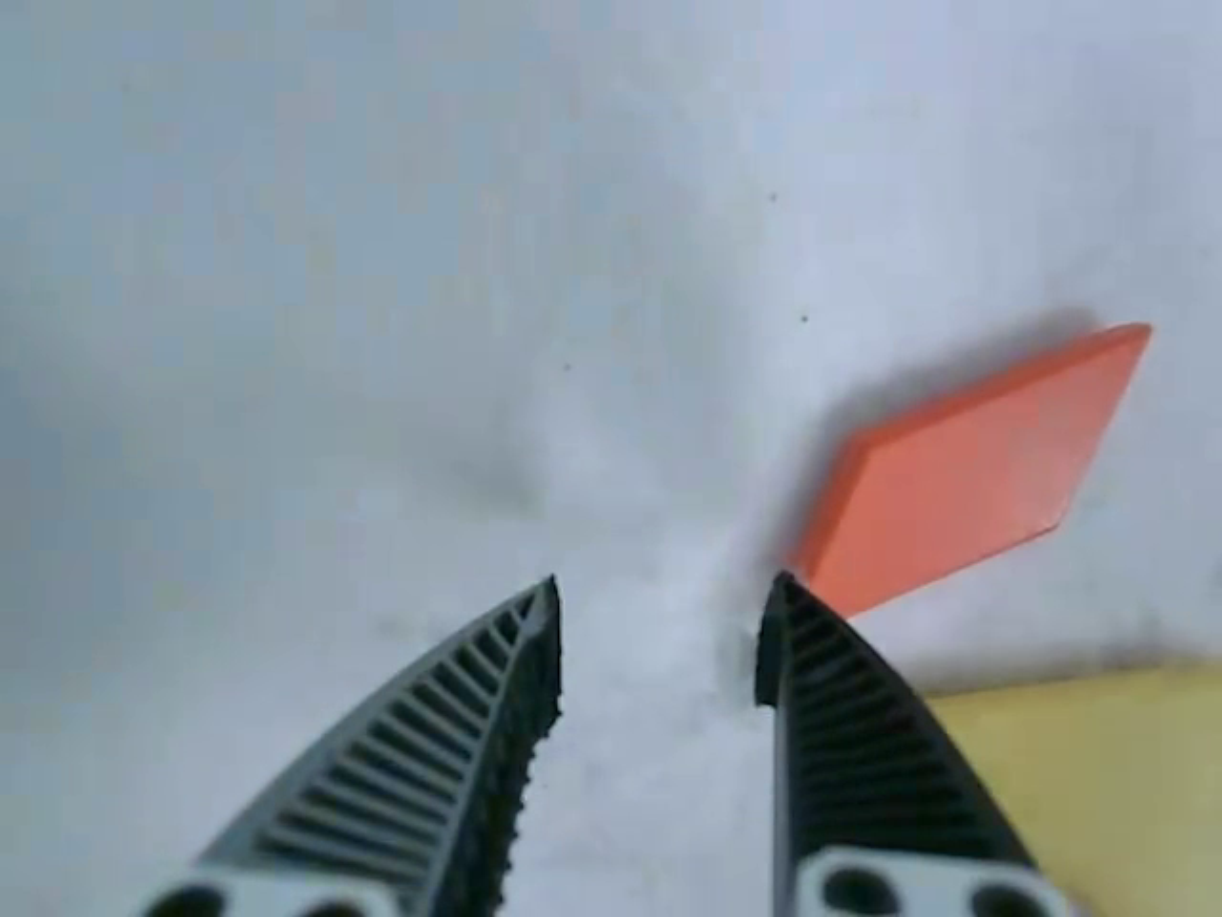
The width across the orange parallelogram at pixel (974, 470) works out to 1.0 inches.
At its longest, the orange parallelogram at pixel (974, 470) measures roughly 2.1 inches.
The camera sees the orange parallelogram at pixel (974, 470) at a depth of 5.3 inches.
